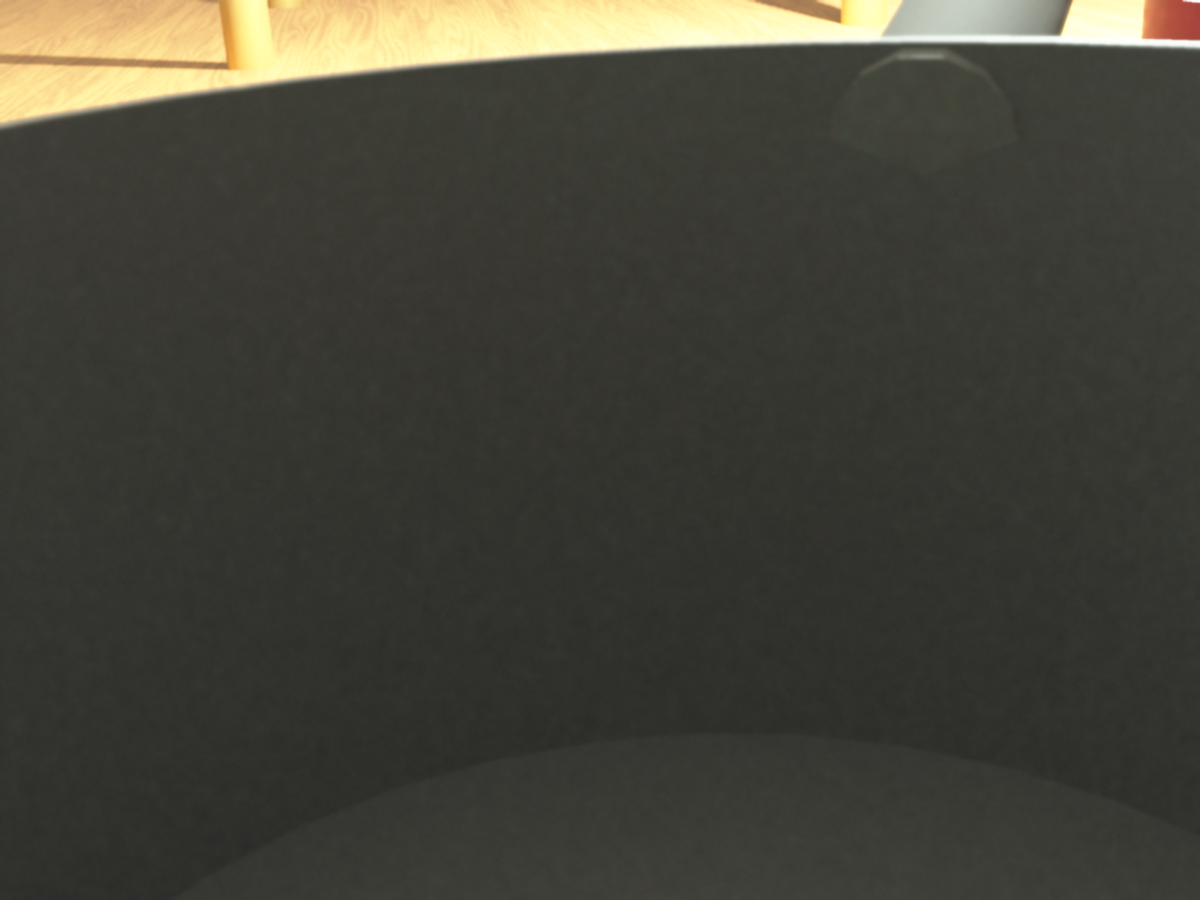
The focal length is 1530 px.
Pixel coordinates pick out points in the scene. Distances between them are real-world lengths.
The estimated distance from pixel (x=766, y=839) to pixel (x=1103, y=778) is 4 centimetres.
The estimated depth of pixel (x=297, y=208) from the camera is 17 centimetres.
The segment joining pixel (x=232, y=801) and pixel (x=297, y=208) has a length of 7 centimetres.
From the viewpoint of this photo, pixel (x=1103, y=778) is 19 centimetres away.
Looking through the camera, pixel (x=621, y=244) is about 18 centimetres away.
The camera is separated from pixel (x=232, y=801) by 18 centimetres.
